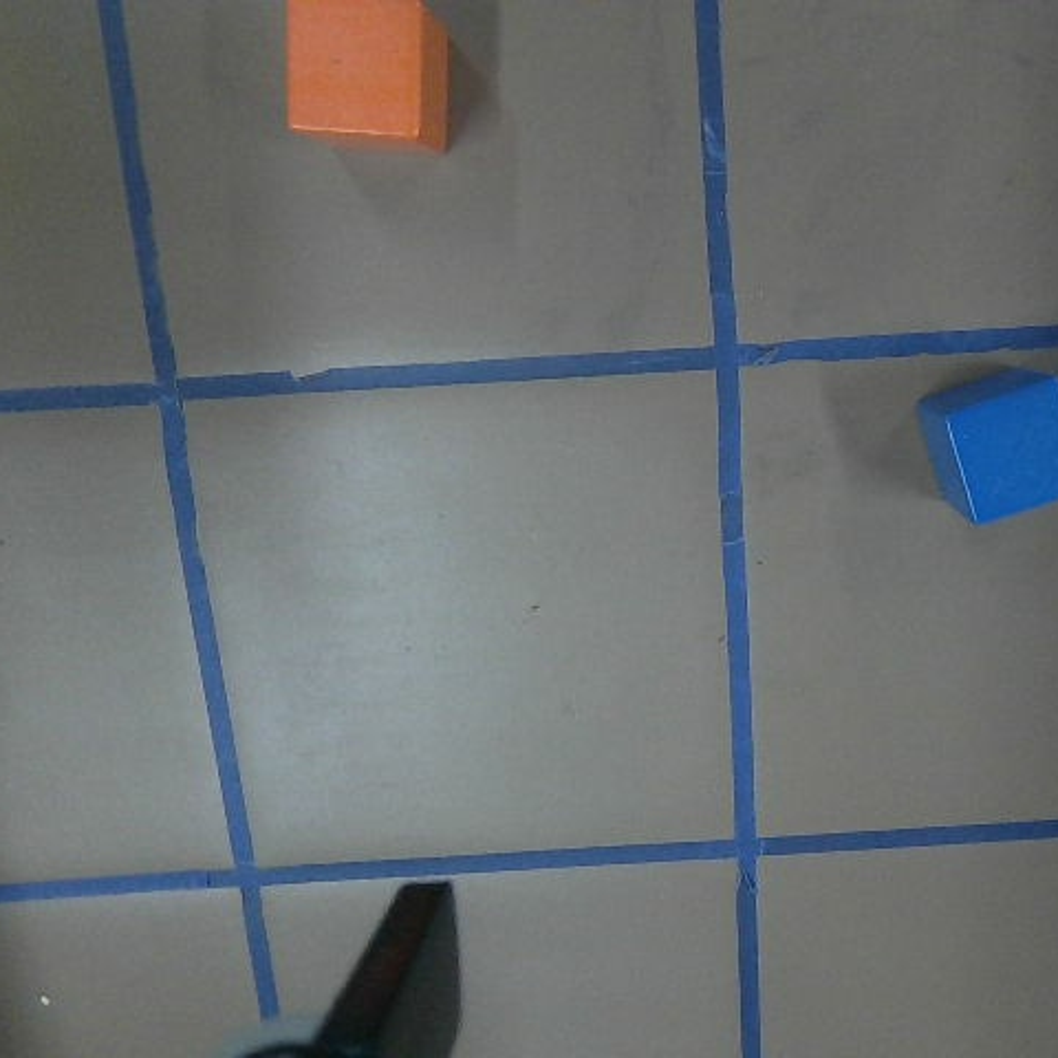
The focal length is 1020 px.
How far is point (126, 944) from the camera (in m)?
0.512
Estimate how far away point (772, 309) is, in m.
0.447
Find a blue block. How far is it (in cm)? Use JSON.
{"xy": [1001, 435], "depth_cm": 41.0}
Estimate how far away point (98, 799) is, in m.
0.493
